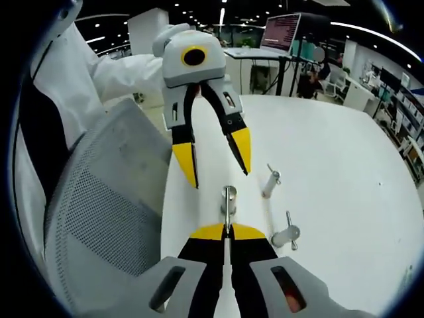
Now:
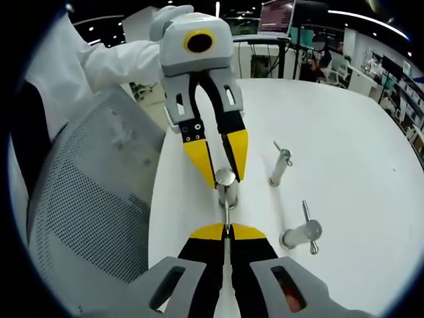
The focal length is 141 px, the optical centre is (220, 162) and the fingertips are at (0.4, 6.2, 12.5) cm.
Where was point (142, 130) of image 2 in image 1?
[152, 142]
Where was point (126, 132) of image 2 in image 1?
[137, 143]
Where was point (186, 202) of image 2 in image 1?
[193, 208]
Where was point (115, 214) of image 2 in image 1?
[128, 217]
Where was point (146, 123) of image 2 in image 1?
[155, 136]
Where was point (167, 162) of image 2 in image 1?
[174, 172]
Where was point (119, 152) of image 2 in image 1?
[131, 161]
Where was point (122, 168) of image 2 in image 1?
[135, 176]
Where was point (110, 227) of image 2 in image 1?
[123, 228]
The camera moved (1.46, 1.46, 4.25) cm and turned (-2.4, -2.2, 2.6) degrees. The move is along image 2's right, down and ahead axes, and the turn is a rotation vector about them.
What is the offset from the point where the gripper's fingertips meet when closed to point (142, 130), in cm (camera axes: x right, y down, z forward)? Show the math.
Match in image 1: (152, 142)
Lens distortion: too large to triangulate
Depth by eye ~ 25.1 cm
Right of the camera ~ -16.0 cm
Down from the camera ~ -6.4 cm
Offset = (right, down, depth) - fingertips = (-16.0, -6.4, 25.1) - (0.4, 6.2, 12.5) = (-16.4, -12.6, 12.6) cm
Would closing now pinch that exact spot? no
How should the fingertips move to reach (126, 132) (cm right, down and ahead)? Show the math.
Match in image 1: (137, 143)
Lens distortion: too large to triangulate
Depth by eye ~ 21.8 cm
Right of the camera ~ -17.9 cm
Down from the camera ~ -5.5 cm
Offset = (right, down, depth) - fingertips = (-17.9, -5.5, 21.8) - (0.4, 6.2, 12.5) = (-18.3, -11.7, 9.3) cm
Would closing now pinch that exact spot? no
